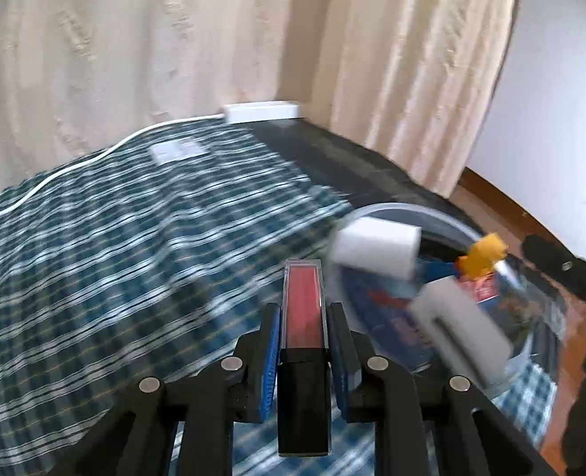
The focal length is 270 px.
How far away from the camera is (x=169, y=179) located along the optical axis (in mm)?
323

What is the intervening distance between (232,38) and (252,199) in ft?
1.074

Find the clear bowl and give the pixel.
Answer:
(399, 210)

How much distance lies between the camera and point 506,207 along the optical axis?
195.9 cm

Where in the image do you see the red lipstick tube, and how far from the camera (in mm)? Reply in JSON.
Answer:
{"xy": [304, 299], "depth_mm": 121}

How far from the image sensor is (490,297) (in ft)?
0.617

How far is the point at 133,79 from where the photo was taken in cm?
32.7

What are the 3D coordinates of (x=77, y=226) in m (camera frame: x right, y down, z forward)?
(-0.250, -0.014, 0.243)

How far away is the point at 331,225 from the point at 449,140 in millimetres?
1183

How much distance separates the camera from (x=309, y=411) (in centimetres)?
8.2

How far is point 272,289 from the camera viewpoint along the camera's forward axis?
225 mm

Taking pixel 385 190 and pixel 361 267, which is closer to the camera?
pixel 361 267

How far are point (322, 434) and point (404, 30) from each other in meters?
0.687

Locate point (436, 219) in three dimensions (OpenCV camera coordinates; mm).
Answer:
(171, -23, 295)

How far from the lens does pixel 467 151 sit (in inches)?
46.72

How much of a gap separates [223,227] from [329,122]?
1.194 ft

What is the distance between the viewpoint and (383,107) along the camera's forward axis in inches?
22.93

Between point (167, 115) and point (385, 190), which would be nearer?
point (385, 190)

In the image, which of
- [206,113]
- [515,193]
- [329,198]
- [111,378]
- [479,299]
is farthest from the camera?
[515,193]
